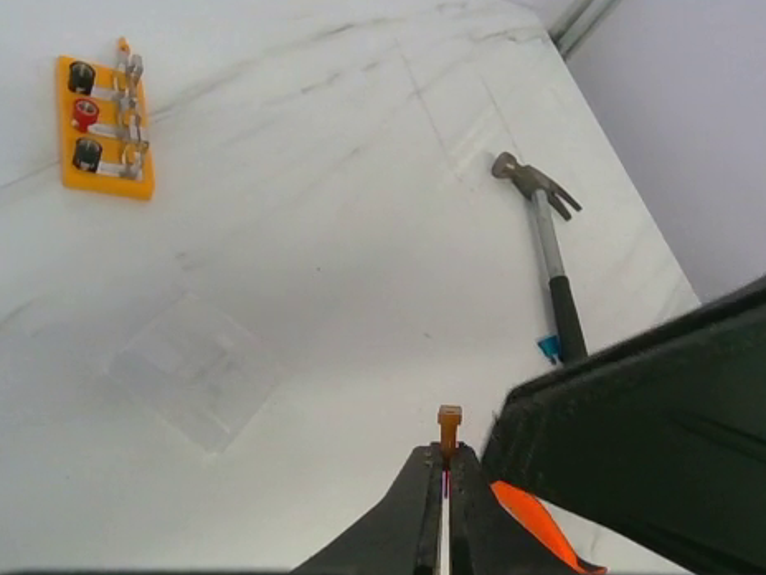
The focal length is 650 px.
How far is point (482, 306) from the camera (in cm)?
43.1
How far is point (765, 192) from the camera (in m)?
0.60
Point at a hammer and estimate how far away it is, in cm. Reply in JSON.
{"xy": [547, 256], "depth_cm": 49.0}
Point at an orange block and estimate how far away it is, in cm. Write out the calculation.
Position in the image: (103, 104)
Edges: (58, 124), (145, 118)
Span in the image = sqrt((145 - 58)**2 + (124 - 118)**2) = 87 px
Actual span ~ 3.9 cm
Distance from the camera = focal length * actual span / span in the image = 650 * 3.9 / 87 = 29.1 cm
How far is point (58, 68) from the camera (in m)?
0.31
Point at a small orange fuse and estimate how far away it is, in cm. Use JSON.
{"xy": [449, 425], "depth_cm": 14.5}
